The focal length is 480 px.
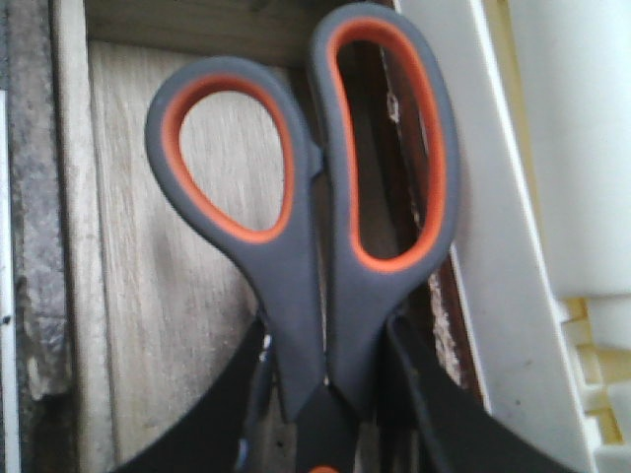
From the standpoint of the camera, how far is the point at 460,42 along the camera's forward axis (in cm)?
12.5

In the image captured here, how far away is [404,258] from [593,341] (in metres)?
0.047

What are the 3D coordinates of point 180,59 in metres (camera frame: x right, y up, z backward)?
(-0.057, 0.068, -0.200)

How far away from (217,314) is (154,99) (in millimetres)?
79

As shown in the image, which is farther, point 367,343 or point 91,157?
point 91,157

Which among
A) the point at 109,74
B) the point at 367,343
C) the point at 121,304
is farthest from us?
the point at 109,74

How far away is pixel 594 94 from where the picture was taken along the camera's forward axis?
112mm

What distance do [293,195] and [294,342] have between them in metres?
0.036

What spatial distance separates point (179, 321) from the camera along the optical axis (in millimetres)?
164

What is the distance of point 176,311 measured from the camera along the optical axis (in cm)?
16.4

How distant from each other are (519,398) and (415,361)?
0.050 meters

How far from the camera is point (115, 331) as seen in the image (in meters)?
0.153

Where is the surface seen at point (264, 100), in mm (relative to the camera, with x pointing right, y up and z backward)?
(-14, 32, -121)

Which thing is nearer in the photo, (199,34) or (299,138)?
(299,138)

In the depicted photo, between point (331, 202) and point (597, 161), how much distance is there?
63 mm

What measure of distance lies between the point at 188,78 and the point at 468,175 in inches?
2.98

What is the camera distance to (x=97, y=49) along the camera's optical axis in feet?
0.591

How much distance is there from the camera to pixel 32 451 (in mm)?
113

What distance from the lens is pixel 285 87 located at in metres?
0.122

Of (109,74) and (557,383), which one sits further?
(109,74)

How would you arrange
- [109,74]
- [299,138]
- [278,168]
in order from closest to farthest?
[299,138], [109,74], [278,168]

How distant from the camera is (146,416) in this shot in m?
0.148

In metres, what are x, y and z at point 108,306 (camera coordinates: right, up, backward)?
(-0.066, -0.026, -0.153)
